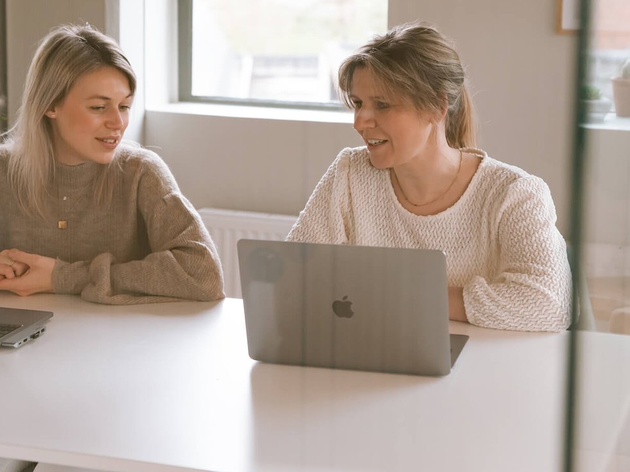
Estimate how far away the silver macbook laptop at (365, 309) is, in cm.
117.3
